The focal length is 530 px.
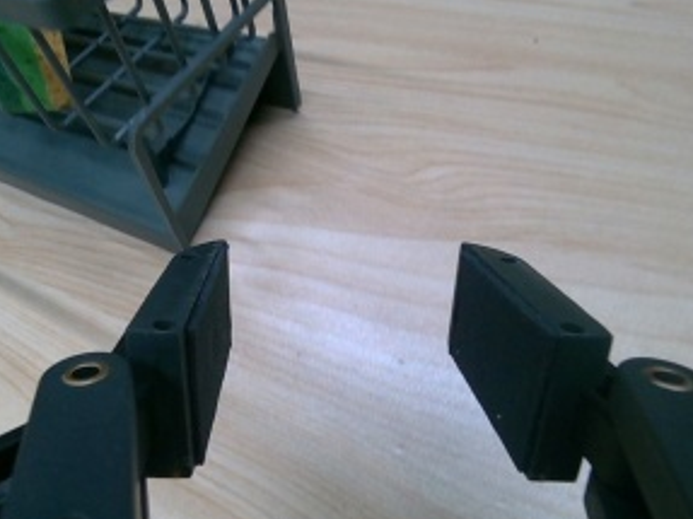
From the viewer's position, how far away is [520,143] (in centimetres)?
22.0

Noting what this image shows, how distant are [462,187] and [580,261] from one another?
5.1 centimetres

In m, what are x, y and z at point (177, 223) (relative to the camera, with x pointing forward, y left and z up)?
(0.194, 0.064, 0.014)

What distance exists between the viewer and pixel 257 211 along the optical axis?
212mm

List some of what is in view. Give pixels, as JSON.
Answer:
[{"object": "basket", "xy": [150, 158]}]

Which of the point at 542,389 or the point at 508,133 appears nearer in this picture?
the point at 542,389

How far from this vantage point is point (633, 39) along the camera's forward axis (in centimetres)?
25.2

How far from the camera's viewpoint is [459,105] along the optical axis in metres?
0.237

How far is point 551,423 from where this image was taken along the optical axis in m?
0.079

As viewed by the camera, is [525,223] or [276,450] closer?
[276,450]

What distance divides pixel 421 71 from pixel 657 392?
0.213 meters

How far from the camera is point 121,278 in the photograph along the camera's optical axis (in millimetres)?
199

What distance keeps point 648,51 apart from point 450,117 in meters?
0.095

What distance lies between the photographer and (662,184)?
7.91 inches

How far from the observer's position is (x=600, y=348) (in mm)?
75

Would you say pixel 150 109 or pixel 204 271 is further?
pixel 150 109

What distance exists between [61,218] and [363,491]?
0.172m

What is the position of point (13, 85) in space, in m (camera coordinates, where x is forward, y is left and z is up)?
(0.213, 0.143, 0.075)
